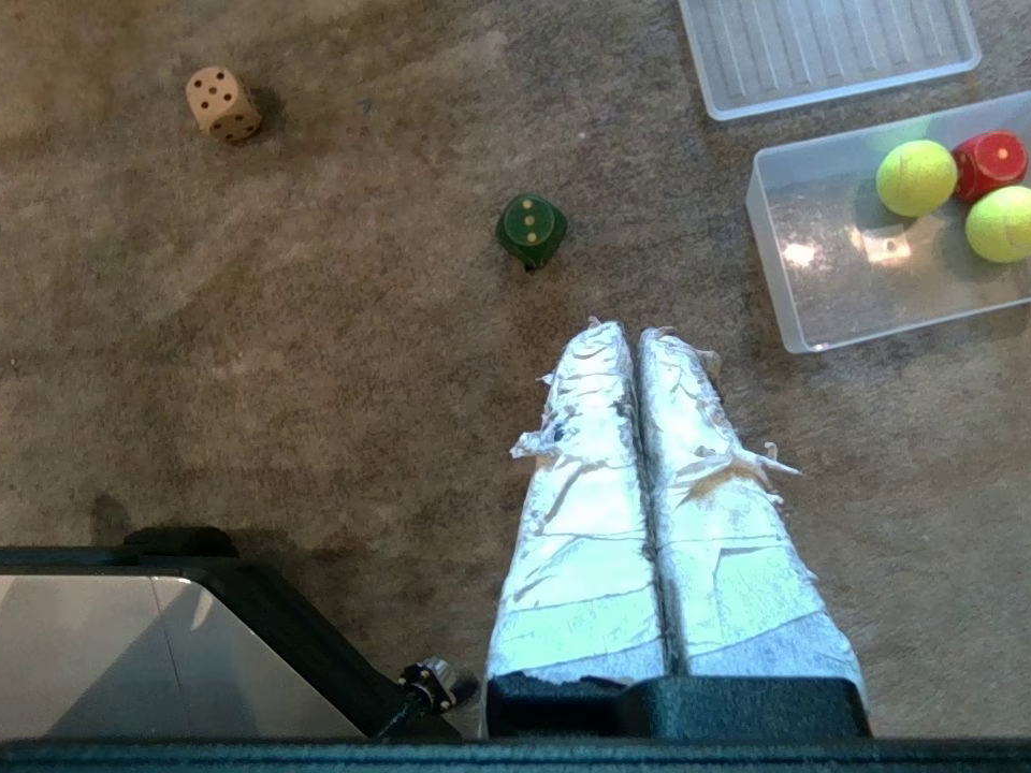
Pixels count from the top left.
If the arm on the image's left takes whichever of the two is further left, which does it take, the green die near (533, 223) or the red die near (991, 154)?

the green die

For someone standing behind the camera and facing the same way, is the red die near (991, 154) to their left or right of the green die near (533, 223)?

right

